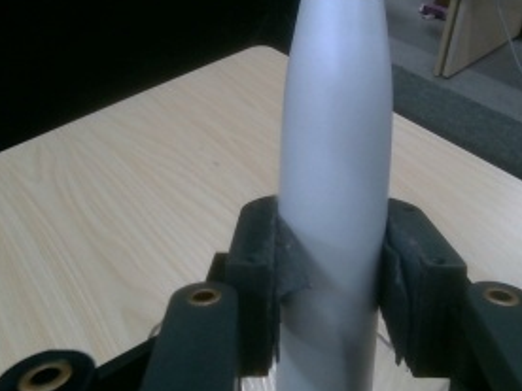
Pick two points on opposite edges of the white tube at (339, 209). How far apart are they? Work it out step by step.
Real size ~ 2.3 cm
Edge pixels: (280, 206), (384, 212)
Size in the image = sqrt((384 - 280)**2 + (212 - 206)**2) = 104 px
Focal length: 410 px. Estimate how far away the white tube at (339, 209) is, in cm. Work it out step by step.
Distance from the camera = focal length * real size / size in the image = 410 * 2.3 / 104 = 9.1 cm
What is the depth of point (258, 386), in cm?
27.6
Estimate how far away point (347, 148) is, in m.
0.085
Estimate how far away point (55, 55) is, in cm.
52.4
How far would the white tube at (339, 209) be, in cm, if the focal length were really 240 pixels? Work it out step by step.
Distance from the camera = focal length * real size / size in the image = 240 * 2.3 / 104 = 5.3 cm
